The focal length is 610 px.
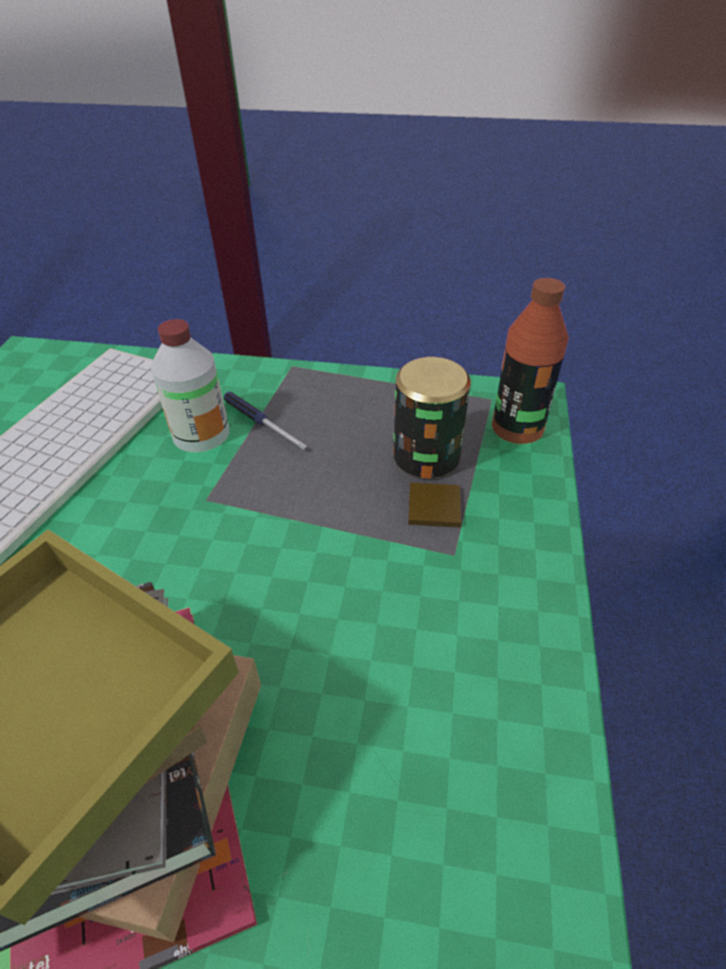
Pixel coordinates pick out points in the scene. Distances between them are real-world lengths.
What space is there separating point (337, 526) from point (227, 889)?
317 mm

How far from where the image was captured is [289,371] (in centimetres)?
79.9

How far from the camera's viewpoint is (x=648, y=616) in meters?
1.482

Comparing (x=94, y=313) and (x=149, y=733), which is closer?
(x=149, y=733)

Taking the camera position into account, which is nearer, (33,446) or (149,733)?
(149,733)

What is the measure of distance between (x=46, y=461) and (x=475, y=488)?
18.26 inches

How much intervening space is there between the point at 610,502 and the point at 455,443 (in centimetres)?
127.4

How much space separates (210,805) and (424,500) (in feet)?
1.114

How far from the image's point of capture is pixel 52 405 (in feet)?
2.388

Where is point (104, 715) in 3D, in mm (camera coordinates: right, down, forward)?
(-150, 134, 354)

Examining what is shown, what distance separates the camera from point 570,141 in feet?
12.867

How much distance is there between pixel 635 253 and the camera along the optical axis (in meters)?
2.822

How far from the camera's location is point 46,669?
37.4 centimetres

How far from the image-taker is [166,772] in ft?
1.212

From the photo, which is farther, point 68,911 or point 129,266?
point 129,266

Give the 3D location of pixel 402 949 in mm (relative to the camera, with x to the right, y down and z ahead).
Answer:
(24, 286, 376)

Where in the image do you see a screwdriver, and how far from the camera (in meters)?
(258, 416), 0.715 meters

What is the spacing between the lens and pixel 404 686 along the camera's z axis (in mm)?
495

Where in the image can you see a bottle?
(189, 389)
